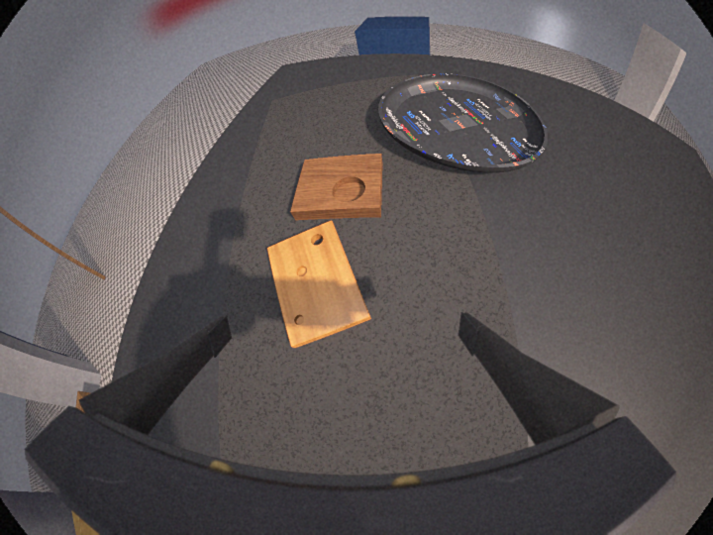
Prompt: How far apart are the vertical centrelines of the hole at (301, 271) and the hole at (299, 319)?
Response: roughly 3.9 centimetres

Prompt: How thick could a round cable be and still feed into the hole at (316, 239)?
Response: roughly 1.1 centimetres

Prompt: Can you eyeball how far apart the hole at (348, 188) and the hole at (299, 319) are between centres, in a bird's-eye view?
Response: roughly 11.8 centimetres

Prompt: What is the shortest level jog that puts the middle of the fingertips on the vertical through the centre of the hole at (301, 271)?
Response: roughly 7.5 centimetres

